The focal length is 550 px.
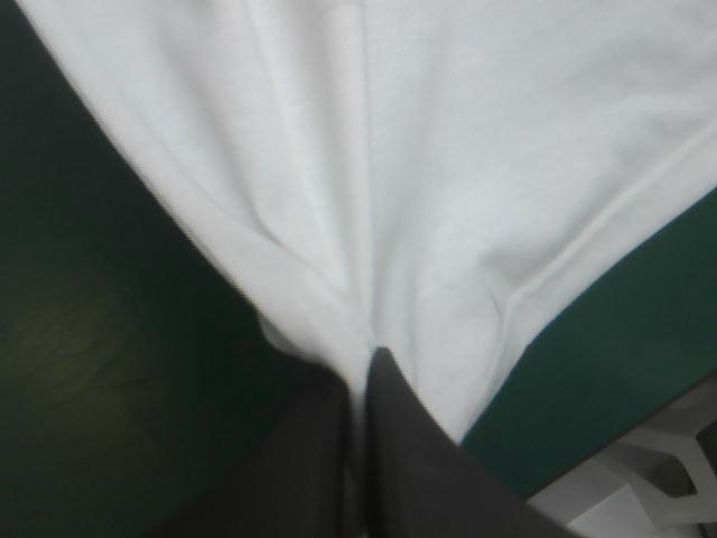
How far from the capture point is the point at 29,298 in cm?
18.0

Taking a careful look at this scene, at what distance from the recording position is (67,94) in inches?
6.83

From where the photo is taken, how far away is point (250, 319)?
7.52 inches

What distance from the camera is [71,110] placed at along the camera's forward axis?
17.4 centimetres

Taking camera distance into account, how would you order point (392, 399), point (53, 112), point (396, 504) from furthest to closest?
point (53, 112)
point (392, 399)
point (396, 504)

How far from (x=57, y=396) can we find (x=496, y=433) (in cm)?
15.7

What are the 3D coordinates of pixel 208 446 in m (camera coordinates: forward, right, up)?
(0.196, -0.051, -0.072)

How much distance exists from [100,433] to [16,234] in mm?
71

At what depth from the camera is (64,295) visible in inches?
7.13

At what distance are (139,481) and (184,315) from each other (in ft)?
0.200

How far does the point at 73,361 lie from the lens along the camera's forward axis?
0.182m

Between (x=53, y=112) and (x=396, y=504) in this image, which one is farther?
(x=53, y=112)

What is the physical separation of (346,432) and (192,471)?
0.121m

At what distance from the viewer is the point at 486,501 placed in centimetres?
6.5

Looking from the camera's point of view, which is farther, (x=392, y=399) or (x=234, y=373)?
(x=234, y=373)

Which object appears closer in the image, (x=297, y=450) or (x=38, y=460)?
(x=297, y=450)

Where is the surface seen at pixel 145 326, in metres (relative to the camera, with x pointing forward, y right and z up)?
(0.186, -0.070, -0.028)

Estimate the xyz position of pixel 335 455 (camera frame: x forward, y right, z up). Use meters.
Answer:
(0.080, -0.003, -0.031)

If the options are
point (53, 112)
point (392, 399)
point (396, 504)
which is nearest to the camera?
point (396, 504)

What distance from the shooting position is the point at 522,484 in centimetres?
22.0

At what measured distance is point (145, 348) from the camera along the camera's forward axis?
187mm

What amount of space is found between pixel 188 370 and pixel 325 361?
0.099 metres

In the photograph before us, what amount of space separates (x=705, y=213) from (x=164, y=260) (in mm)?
202
